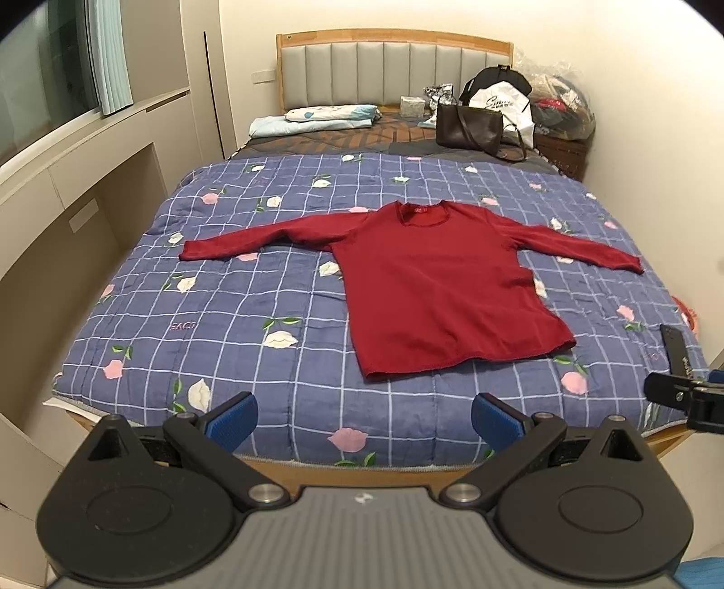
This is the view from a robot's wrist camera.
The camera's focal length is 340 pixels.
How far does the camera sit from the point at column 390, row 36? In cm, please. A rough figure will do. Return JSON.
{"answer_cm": 154}
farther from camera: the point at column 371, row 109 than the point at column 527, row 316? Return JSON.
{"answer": true}
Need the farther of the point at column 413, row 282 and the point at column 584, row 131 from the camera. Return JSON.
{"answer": "point at column 584, row 131"}
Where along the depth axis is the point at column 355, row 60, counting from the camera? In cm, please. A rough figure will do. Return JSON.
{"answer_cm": 164}
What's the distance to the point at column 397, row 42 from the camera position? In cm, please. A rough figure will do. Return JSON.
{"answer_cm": 156}
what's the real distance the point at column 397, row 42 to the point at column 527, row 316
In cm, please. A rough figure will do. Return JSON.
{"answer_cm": 194}
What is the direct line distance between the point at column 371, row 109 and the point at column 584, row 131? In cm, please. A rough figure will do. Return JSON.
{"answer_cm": 149}
